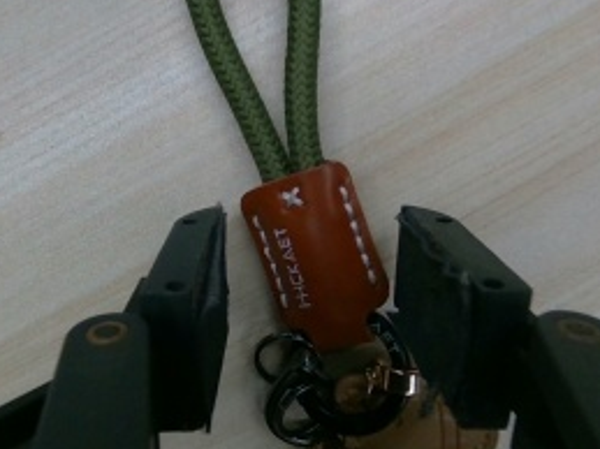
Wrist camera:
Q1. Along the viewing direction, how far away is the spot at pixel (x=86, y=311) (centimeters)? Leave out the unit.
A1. 11.8

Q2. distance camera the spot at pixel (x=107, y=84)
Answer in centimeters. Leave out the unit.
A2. 11.4

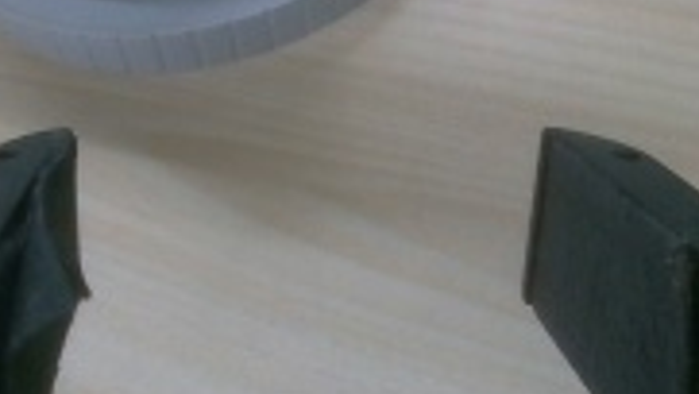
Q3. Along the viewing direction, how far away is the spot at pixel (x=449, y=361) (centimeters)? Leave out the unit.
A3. 18.4

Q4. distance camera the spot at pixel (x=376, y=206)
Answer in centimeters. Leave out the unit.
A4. 20.4

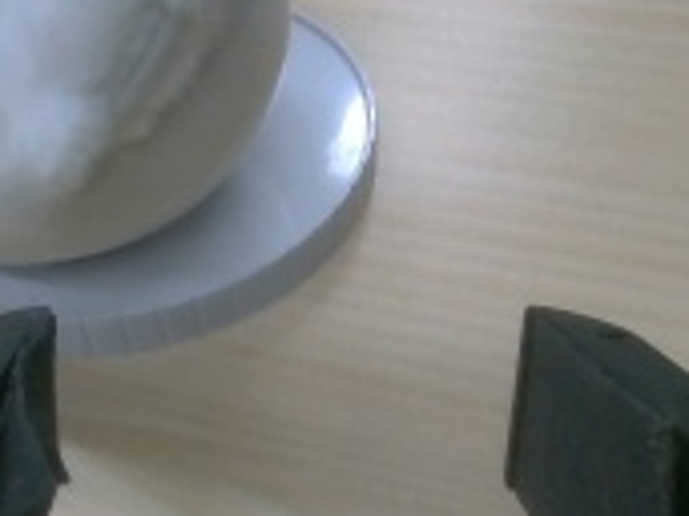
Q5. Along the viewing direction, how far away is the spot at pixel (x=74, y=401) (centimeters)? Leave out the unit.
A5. 22.3

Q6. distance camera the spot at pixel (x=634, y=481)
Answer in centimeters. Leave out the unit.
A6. 8.3

